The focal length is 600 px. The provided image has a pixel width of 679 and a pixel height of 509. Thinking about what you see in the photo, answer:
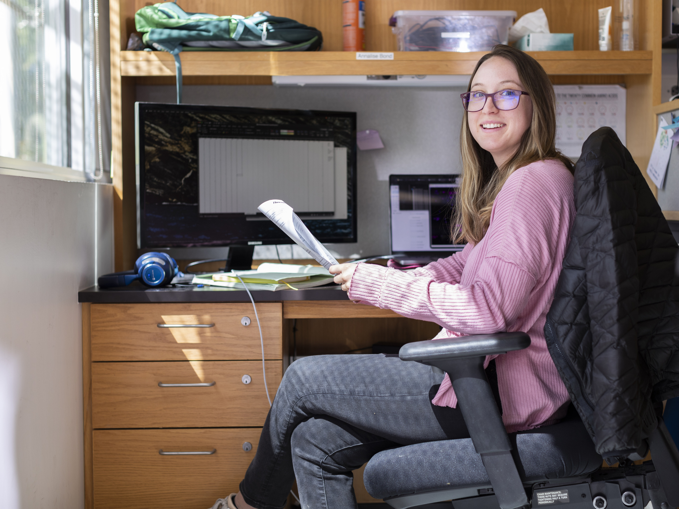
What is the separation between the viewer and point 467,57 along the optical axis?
5.92 ft

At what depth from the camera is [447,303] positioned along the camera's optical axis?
967 mm

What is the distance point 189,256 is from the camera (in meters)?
2.06

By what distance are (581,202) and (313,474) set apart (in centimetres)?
66

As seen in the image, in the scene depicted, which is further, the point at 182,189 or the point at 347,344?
the point at 347,344

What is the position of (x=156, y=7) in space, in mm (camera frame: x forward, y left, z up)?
(1812, 548, 740)

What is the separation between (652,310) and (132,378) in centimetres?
123

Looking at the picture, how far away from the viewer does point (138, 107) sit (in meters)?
1.73

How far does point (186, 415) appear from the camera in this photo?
1568mm

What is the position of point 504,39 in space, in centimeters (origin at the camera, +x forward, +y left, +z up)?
(190, -52, 68)

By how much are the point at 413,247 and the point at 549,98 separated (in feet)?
2.94

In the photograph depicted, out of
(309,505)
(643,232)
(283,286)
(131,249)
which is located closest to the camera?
(643,232)

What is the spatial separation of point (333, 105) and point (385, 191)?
0.35 m

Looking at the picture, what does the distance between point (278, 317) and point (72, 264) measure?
1.76ft

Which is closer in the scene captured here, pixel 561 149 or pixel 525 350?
pixel 525 350

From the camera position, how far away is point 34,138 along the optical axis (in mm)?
1457

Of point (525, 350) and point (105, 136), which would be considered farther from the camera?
point (105, 136)

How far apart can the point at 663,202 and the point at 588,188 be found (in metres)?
1.00

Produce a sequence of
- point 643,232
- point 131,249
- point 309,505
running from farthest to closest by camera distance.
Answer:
point 131,249 > point 309,505 > point 643,232

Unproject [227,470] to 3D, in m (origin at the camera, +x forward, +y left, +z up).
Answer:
(1.58, 0.29, -0.56)

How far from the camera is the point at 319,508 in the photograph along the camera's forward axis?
43.1 inches

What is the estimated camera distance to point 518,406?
100 centimetres

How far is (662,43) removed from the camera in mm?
1926
